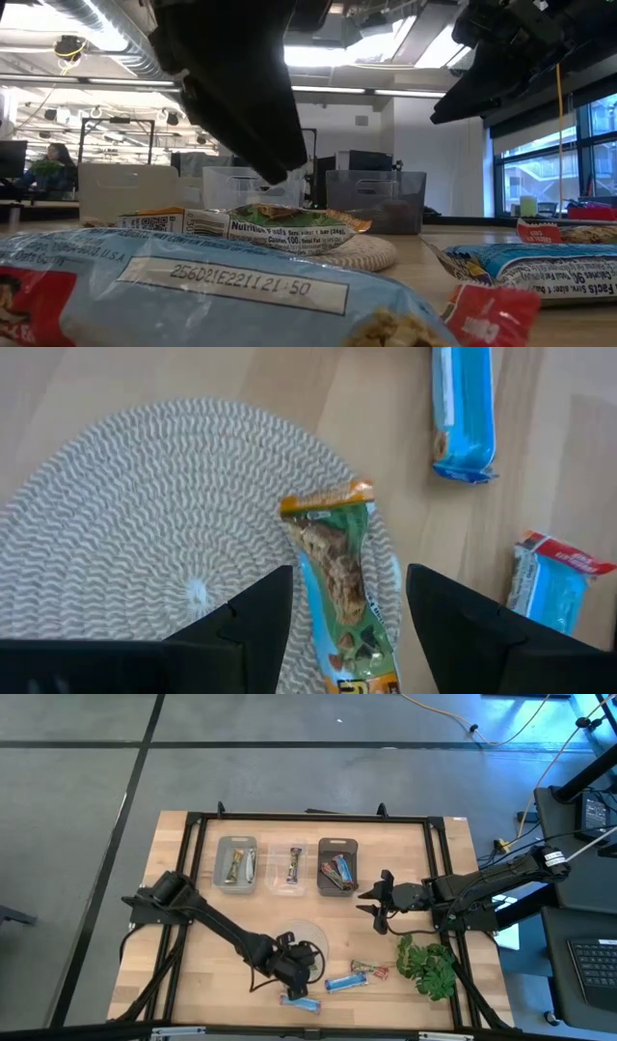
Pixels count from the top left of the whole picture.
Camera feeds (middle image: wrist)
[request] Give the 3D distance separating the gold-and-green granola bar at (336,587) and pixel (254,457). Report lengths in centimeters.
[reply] about 7.6 cm
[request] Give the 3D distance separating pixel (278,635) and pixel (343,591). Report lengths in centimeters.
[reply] about 4.5 cm
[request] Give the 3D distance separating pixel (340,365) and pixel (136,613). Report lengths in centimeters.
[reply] about 16.4 cm
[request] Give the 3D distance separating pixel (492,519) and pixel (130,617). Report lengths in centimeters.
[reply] about 18.7 cm
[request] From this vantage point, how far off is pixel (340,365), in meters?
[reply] about 0.174 m
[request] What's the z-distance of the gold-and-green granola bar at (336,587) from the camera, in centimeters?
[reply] about 12.7 cm
